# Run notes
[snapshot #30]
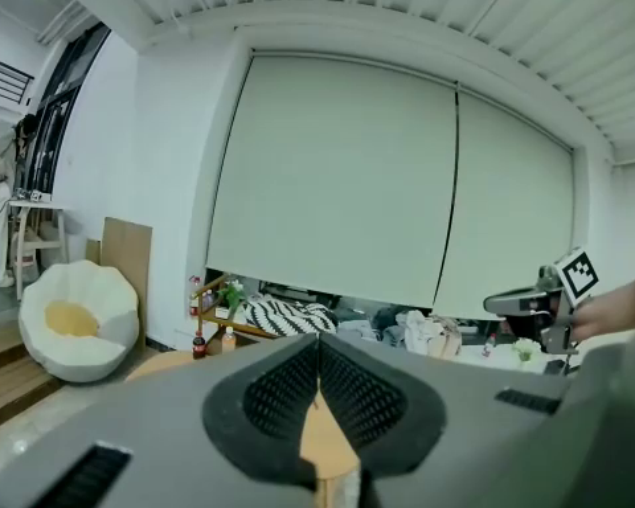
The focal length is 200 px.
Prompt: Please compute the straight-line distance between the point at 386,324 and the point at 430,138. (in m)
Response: 1.53

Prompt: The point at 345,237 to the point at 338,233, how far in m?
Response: 0.06

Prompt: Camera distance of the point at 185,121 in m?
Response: 1.10

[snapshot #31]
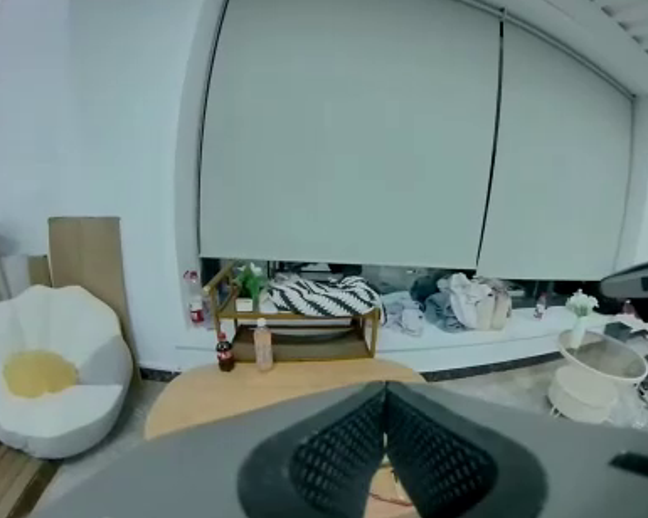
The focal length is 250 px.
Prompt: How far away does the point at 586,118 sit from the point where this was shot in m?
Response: 1.21

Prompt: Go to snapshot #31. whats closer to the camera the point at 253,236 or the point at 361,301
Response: point at 361,301

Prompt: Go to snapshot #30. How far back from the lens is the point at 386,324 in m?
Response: 1.59

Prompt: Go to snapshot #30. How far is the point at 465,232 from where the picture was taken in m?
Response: 1.32

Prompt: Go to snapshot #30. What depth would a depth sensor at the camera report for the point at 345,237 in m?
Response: 1.35

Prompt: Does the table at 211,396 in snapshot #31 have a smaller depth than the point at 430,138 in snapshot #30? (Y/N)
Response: Y

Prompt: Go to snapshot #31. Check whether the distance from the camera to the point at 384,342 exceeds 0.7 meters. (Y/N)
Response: Y

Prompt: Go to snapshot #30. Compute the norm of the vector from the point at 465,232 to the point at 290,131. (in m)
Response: 1.51

